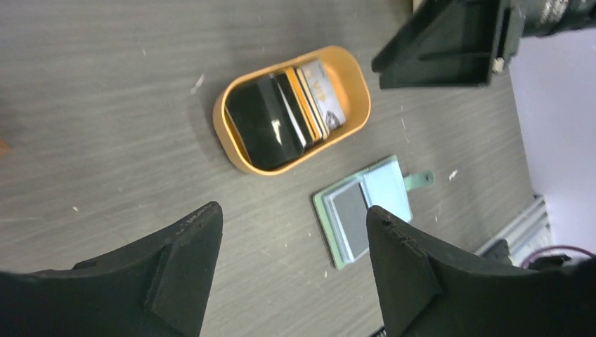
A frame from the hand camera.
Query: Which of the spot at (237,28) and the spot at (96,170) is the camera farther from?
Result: the spot at (237,28)
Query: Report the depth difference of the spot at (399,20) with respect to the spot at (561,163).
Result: -17.2 cm
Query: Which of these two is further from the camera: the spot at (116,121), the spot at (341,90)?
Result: the spot at (341,90)
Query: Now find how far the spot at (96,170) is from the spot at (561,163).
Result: 84.3 cm
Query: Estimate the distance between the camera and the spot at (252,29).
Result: 34.8 cm
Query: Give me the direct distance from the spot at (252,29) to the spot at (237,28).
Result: 1.8 cm
